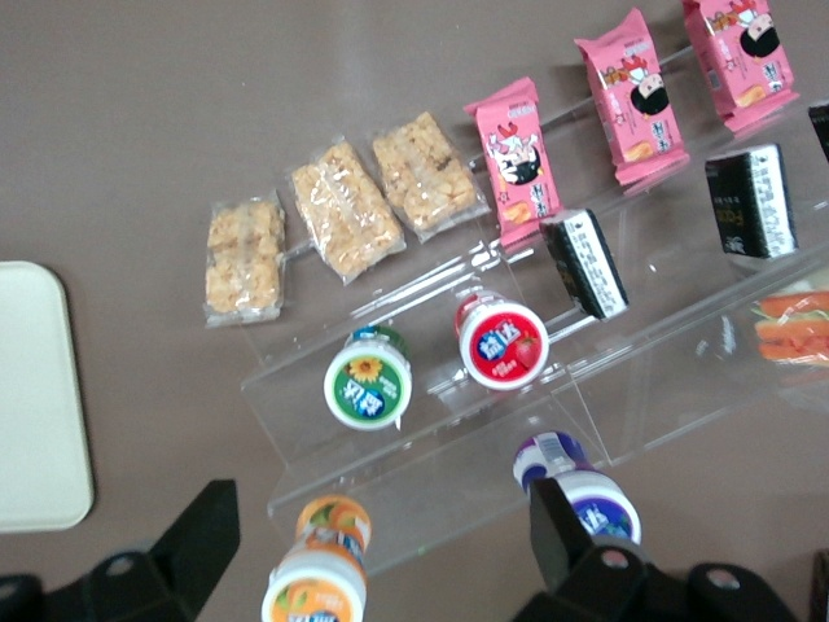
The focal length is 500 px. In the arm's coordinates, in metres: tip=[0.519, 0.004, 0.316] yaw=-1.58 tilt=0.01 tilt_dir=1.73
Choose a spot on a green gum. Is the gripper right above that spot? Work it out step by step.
Green gum: at (369, 377)
Where the gripper would land: (408, 362)
Offset right in the image ≈ -0.024 m
Offset up in the image ≈ -0.008 m
Image right, in the arm's axes = (cos(yaw), sin(yaw)) = (cos(-1.58), sin(-1.58)) = (-0.009, -1.000)
Image up, in the arm's axes = (-sin(yaw), cos(yaw)) = (1.000, -0.009)
Move = offset right × image right + offset up × image up = -0.024 × (-0.009, -1.000) + (-0.008) × (1.000, -0.009) = (-0.008, 0.024) m
Target = tip + move = (0.519, 0.004) + (-0.008, 0.024) = (0.511, 0.028) m
Distance to move = √((-0.008)² + 0.024²) = 0.025 m
Lined up (within 0.02 m)? 0.025 ≥ 0.02, so no
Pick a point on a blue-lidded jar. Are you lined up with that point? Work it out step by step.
Blue-lidded jar: at (590, 500)
Where the gripper would land: (408, 362)
Offset right in the image ≈ 0.098 m
Offset up in the image ≈ -0.062 m
Image right, in the arm's axes = (cos(yaw), sin(yaw)) = (cos(-1.58), sin(-1.58)) = (-0.009, -1.000)
Image up, in the arm's axes = (-sin(yaw), cos(yaw)) = (1.000, -0.009)
Move = offset right × image right + offset up × image up = 0.098 × (-0.009, -1.000) + (-0.062) × (1.000, -0.009) = (-0.063, -0.097) m
Target = tip + move = (0.519, 0.004) + (-0.063, -0.097) = (0.456, -0.093) m
Distance to move = √((-0.063)² + (-0.097)²) = 0.116 m
Lined up (within 0.02 m)? 0.116 ≥ 0.02, so no
